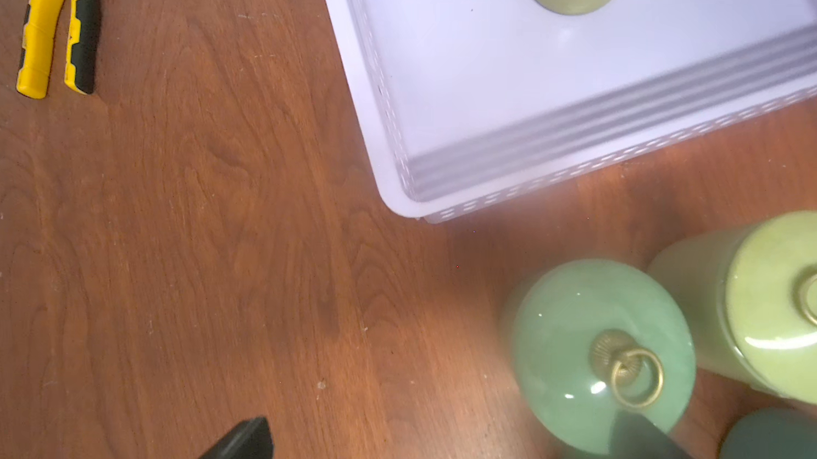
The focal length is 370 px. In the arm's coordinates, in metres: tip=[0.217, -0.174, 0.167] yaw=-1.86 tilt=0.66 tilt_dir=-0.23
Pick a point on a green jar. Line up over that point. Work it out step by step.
Green jar: pixel (598, 354)
Going straight down, the gripper lands at: (455, 346)
Offset right in the picture ≈ 0.061 m
Offset up in the picture ≈ 0.009 m (measured in the arm's xy plane; from this camera angle, the point appears below the landing spot)
Picture right, in the arm's axes = (cos(yaw), sin(yaw)) = (cos(-1.86), sin(-1.86)) = (-0.285, -0.958)
Picture up, in the arm's axes = (-sin(yaw), cos(yaw)) = (0.958, -0.285)
Move = offset right × picture right + offset up × picture up = 0.061 × (-0.285, -0.958) + 0.009 × (0.958, -0.285) = (-0.009, -0.061) m
New position = tip + move = (0.217, -0.174) + (-0.009, -0.061) = (0.208, -0.235) m
Length of the move = √((-0.009)² + (-0.061)²) = 0.062 m
Lined up already (within 0.02 m)? 0.062 ≥ 0.02, so no
